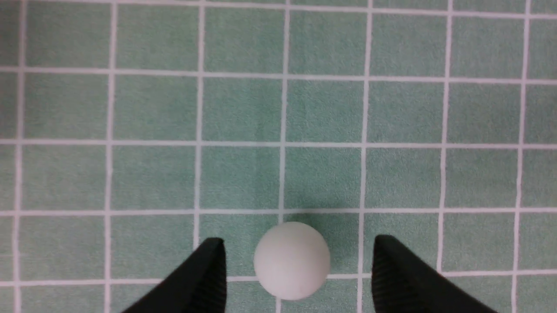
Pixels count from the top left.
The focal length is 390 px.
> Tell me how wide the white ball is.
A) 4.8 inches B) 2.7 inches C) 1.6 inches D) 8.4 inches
C
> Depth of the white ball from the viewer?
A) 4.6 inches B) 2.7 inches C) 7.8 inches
C
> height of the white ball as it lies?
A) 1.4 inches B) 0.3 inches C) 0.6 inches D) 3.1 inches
A
